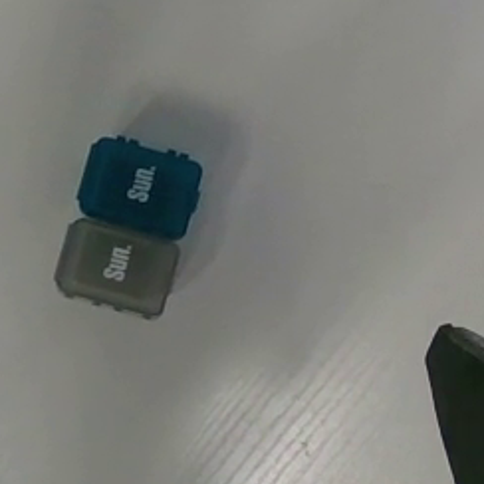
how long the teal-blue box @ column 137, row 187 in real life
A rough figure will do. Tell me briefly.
The maximum extent of the teal-blue box @ column 137, row 187 is roughly 4 cm.

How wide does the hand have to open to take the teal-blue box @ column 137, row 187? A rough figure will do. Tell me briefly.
Side to side, the width of the teal-blue box @ column 137, row 187 is about 3 cm.

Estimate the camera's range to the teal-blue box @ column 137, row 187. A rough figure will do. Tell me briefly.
Looking through the camera, the teal-blue box @ column 137, row 187 is about 27 cm away.

